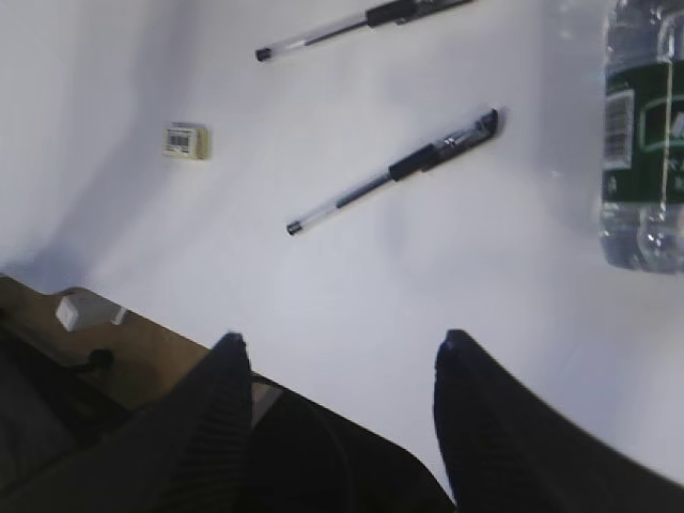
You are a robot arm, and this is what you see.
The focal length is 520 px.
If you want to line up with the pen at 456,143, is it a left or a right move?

right

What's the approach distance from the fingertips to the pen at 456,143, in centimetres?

18.6

